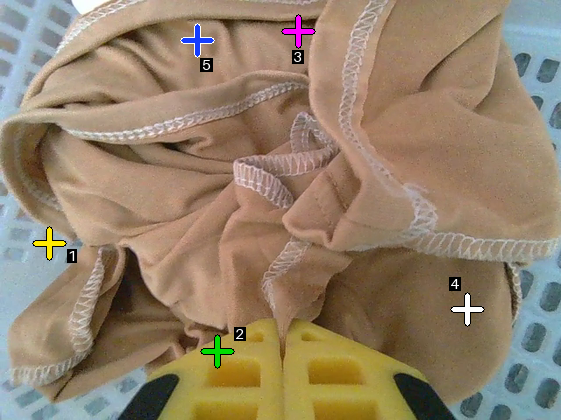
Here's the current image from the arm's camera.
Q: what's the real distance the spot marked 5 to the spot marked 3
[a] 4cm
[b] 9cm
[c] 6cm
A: a
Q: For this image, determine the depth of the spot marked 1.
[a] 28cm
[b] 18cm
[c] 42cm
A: b
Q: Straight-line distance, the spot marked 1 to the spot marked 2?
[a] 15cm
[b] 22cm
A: a
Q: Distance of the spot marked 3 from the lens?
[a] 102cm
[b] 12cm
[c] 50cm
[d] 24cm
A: b
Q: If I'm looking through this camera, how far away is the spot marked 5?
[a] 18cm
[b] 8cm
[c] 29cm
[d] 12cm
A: d
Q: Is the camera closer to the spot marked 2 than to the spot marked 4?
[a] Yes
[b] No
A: a
